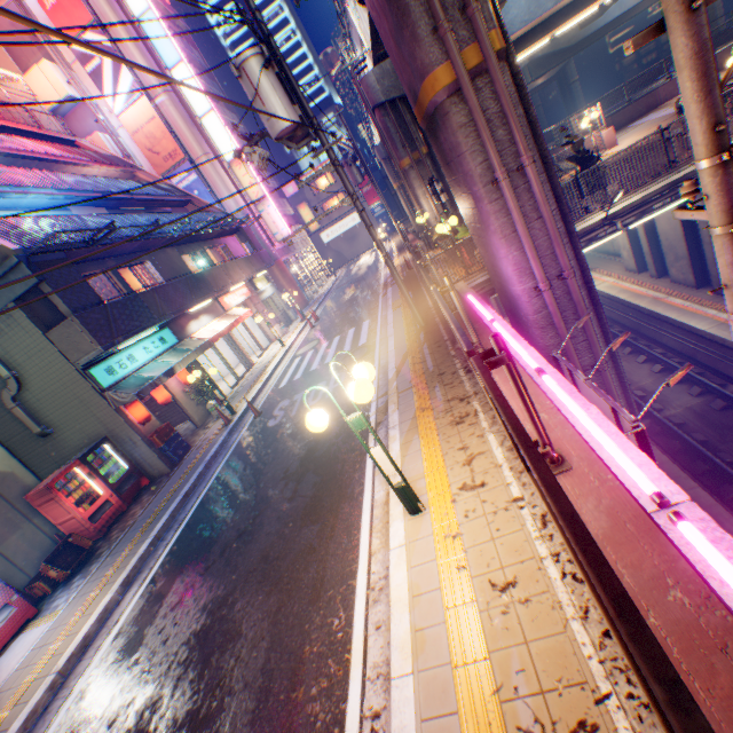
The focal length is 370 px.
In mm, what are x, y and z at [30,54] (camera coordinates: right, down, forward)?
(-23474, -21795, 25594)

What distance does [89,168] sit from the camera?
20.7 m

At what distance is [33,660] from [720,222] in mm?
11695

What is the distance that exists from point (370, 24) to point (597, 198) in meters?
10.6

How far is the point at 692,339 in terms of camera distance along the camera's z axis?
14422 mm

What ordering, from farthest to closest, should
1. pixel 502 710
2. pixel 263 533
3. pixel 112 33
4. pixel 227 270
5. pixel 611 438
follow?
1. pixel 112 33
2. pixel 227 270
3. pixel 263 533
4. pixel 611 438
5. pixel 502 710

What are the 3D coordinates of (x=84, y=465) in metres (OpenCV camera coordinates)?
(-8.16, 2.86, 10.59)

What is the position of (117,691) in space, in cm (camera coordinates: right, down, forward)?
(-359, 468, 528)

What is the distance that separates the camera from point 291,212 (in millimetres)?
41656

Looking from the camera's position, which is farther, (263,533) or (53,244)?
(53,244)

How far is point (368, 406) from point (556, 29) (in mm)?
21812

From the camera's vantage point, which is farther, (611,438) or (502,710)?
(611,438)

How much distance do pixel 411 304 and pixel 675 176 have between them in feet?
28.2

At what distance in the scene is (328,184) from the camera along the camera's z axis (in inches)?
2019

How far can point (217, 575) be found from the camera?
6.37 m

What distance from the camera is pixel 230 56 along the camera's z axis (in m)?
68.3

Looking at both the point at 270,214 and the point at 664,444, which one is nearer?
the point at 664,444

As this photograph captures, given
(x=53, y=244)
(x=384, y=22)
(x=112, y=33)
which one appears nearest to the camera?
(x=384, y=22)

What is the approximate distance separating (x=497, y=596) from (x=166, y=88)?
3539 cm

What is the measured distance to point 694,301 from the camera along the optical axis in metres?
15.2

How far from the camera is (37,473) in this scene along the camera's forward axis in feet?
41.1

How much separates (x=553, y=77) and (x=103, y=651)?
7879 centimetres

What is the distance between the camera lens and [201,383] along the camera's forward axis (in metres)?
15.9
